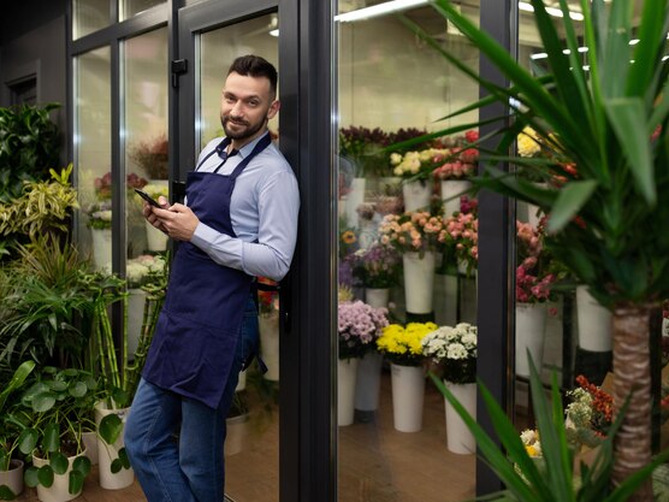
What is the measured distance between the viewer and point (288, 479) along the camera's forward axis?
286 cm

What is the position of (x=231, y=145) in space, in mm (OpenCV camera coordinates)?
(-350, -360, 2706)

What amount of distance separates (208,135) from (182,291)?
0.93m

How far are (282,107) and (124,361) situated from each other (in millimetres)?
1632

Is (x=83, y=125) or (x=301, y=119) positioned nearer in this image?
(x=301, y=119)

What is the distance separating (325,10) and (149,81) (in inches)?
58.7

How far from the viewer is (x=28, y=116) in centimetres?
478

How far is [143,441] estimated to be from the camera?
8.82 feet

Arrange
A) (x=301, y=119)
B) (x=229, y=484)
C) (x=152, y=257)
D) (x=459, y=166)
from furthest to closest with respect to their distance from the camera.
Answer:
(x=152, y=257)
(x=229, y=484)
(x=301, y=119)
(x=459, y=166)

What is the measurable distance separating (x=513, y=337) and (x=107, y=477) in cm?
223

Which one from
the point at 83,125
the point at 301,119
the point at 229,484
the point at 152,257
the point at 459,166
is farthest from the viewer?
the point at 83,125

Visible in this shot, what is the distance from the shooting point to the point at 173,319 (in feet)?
8.54

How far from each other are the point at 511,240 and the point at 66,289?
2.46 metres

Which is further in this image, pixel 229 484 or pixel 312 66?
pixel 229 484

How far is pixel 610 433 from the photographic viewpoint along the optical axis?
1361mm

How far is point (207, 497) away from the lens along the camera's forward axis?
267 centimetres

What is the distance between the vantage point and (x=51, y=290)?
371 centimetres

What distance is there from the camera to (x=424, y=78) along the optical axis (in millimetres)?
2401

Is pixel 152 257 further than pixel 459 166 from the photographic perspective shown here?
Yes

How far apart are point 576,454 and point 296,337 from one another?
4.01ft

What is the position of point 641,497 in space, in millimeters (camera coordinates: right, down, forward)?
(530, 426, 1388)

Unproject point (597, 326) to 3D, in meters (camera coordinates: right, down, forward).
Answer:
(0.63, 0.18, 1.91)

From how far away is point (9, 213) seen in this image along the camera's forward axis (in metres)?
4.51
